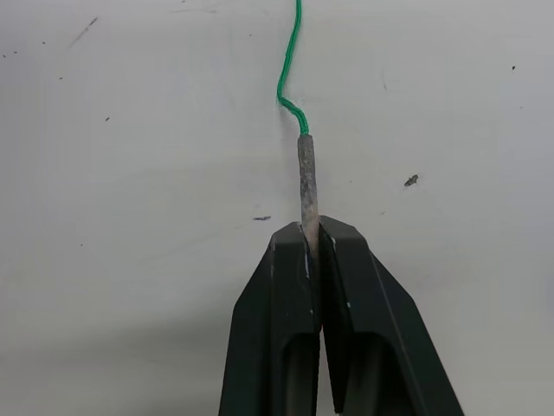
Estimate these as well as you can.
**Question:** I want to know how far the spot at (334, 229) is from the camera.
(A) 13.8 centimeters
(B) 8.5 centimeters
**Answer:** B

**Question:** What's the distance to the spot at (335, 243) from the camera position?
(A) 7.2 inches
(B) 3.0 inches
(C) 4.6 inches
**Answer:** B

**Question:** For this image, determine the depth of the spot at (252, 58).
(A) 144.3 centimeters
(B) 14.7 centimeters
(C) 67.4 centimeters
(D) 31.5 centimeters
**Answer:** B

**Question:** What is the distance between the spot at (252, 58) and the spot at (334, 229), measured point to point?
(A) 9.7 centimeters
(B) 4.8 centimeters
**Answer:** A

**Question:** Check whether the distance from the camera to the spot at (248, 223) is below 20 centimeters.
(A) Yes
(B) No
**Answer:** A

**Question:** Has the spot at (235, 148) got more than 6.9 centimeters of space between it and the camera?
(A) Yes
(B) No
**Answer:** A

